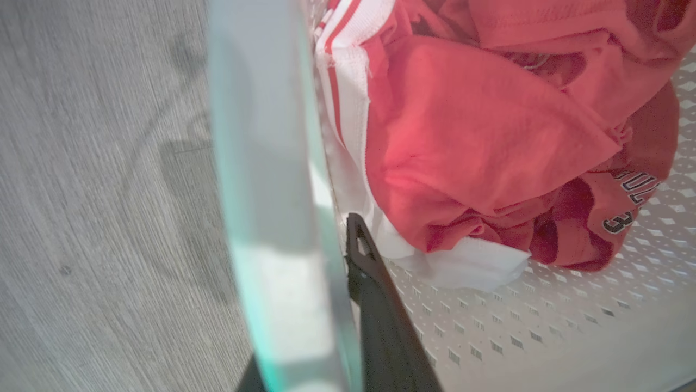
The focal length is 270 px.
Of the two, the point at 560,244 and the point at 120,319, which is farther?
the point at 120,319

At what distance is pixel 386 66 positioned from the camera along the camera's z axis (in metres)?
0.122

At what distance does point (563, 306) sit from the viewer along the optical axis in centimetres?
16.2

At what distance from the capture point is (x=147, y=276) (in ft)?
0.790

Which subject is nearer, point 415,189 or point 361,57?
point 361,57

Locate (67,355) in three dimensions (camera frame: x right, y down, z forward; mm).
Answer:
(-281, 169, 249)

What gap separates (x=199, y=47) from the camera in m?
0.200

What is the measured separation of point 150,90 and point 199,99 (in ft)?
0.119

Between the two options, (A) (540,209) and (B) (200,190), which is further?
(B) (200,190)

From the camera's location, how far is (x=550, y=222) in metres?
0.173

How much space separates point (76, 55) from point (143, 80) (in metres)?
0.050

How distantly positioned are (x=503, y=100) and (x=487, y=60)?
0.79 inches

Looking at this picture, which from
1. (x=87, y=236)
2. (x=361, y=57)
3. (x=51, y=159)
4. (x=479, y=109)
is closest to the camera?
(x=361, y=57)

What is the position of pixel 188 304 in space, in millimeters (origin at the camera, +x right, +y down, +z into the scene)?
(-154, 113, 256)

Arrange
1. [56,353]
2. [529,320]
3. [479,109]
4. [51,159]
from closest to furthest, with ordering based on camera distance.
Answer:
[479,109] → [529,320] → [51,159] → [56,353]

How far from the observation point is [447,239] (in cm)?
15.3

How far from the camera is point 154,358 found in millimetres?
265

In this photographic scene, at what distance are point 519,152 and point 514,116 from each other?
1.8 centimetres

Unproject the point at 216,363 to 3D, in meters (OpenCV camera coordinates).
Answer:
(-0.140, 0.189, 0.281)

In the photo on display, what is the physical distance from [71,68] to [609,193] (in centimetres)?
38.3

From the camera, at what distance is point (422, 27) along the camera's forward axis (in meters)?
0.126

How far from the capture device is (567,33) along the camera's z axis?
11.2 cm

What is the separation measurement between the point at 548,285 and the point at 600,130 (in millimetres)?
108
